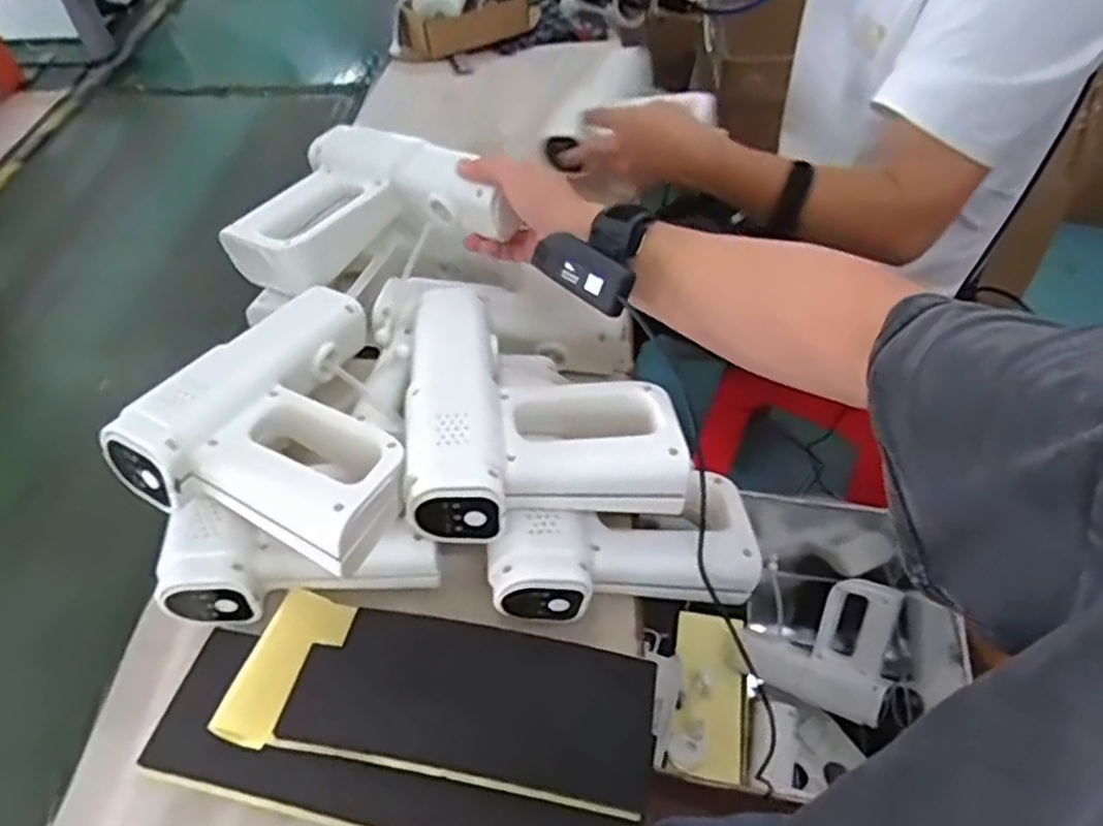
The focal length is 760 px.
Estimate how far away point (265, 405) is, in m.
0.49
